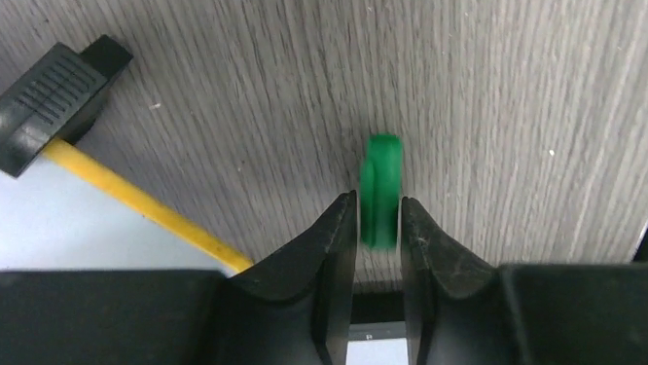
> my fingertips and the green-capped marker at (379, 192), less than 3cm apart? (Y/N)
Y
